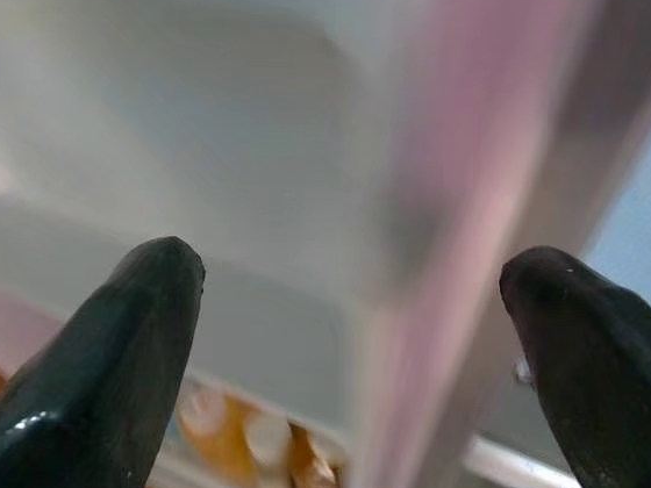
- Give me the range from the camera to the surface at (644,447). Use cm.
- 6.3 cm
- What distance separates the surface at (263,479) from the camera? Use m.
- 0.434 m
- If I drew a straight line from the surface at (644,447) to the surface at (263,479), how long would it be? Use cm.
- 42.8 cm
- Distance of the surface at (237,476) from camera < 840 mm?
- yes
